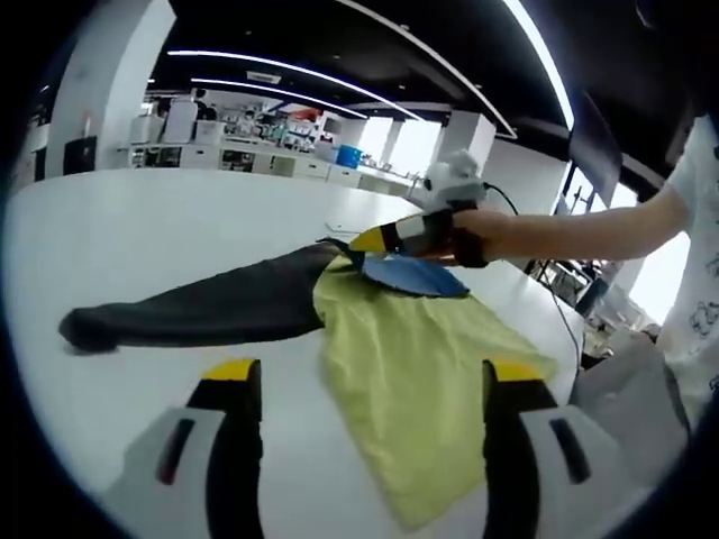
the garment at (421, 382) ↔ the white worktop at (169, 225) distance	18.8 inches
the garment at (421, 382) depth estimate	8.6 inches
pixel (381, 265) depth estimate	17.2 inches
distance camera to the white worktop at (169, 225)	12.5 inches
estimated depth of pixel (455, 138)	165.8 inches
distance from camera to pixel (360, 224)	25.5 inches
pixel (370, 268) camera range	16.1 inches
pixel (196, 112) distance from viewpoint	54.9 inches
